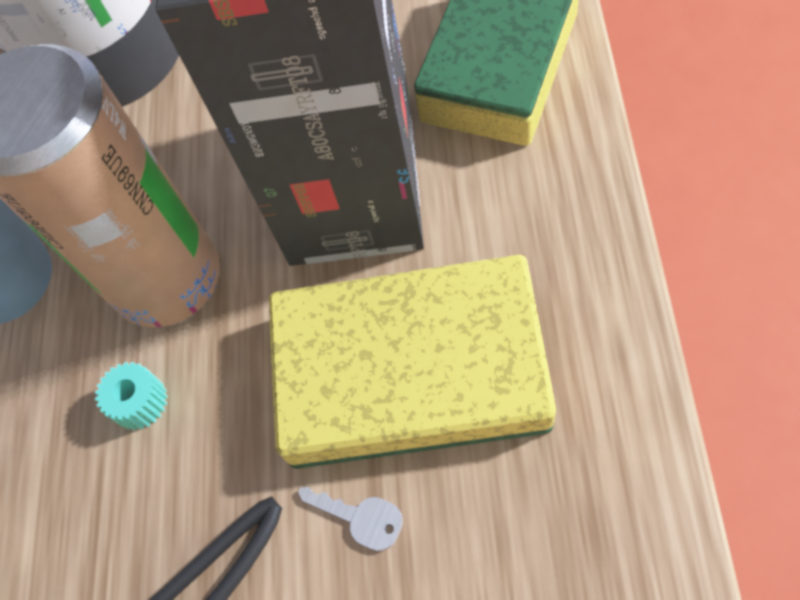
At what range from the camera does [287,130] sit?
12.02 inches

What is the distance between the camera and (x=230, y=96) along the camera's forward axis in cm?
28.6

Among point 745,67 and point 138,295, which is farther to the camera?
point 745,67

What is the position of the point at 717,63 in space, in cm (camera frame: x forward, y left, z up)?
(128.2, -47.2, 35.1)

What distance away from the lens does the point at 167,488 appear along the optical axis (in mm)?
361

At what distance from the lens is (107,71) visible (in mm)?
426

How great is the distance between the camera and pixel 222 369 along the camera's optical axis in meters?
0.380

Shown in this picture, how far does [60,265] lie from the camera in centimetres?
41.4

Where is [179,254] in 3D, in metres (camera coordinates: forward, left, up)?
(0.355, 0.091, 0.019)

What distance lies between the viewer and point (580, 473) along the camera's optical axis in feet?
1.124

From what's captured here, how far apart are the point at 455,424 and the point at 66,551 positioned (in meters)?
0.169

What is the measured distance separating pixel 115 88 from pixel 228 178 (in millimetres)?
78

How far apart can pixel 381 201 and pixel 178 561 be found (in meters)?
0.167

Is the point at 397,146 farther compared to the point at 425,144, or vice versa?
the point at 425,144

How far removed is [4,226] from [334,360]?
0.152 meters

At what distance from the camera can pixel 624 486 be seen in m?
0.338

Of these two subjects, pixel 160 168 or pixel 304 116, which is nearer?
pixel 304 116
